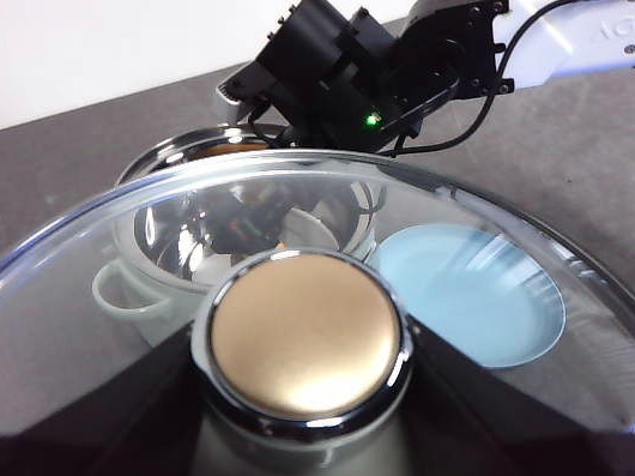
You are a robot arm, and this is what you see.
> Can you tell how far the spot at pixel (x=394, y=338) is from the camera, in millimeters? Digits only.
97
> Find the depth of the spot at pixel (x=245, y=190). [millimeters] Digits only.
204
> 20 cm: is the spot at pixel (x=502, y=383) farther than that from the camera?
no
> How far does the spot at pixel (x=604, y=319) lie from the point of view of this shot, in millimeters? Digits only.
176
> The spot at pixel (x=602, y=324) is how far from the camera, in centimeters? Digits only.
17.8
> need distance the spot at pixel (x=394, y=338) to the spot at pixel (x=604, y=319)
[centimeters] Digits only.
11.0
